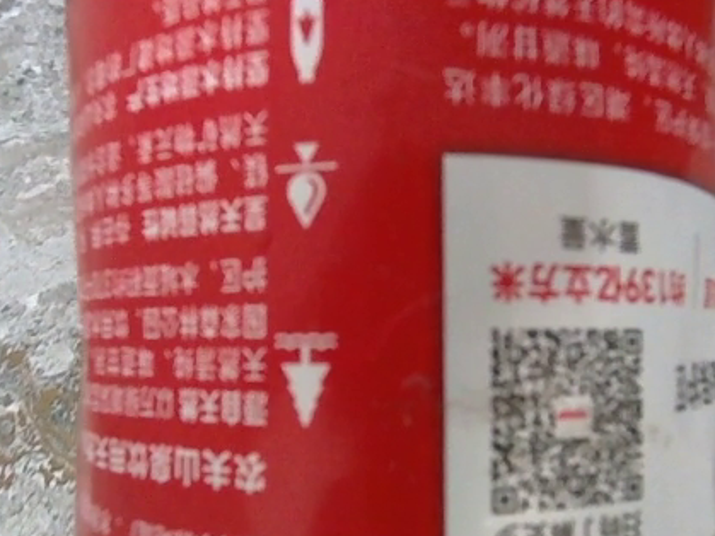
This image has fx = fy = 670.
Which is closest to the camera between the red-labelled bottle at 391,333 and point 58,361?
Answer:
The red-labelled bottle at 391,333.
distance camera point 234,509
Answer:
Approximately 4.7 cm.
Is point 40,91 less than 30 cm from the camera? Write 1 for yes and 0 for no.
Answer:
1
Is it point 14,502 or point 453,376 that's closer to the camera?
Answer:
Point 453,376.
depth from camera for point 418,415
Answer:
Approximately 4.6 cm.
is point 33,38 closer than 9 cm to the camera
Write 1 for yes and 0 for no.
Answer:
0
